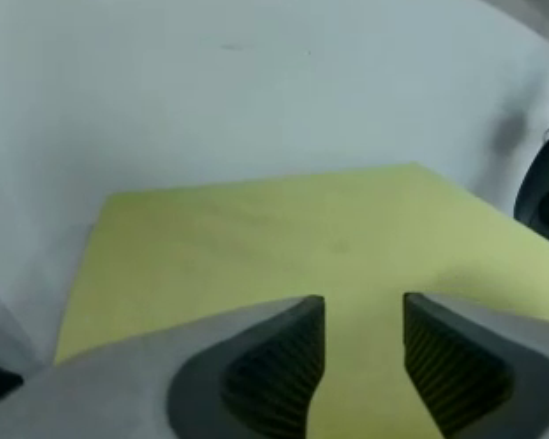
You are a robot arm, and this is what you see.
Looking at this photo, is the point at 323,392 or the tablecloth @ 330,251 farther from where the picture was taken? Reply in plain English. Seen from the camera, of the point at 323,392 and the tablecloth @ 330,251 the further one is the tablecloth @ 330,251.
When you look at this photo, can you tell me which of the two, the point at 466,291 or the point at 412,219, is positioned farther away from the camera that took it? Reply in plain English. Between the point at 466,291 and the point at 412,219, the object deeper in the scene is the point at 412,219.
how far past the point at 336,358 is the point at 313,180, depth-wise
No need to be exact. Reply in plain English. The front-to-back separation from the point at 336,358 back to the point at 313,180 is 34 cm.
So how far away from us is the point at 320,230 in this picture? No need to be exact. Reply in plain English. Measured from the camera, the point at 320,230 is 45 cm away.
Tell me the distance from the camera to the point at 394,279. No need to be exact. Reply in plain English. Seen from the camera, the point at 394,279 lies at a depth of 35 cm.
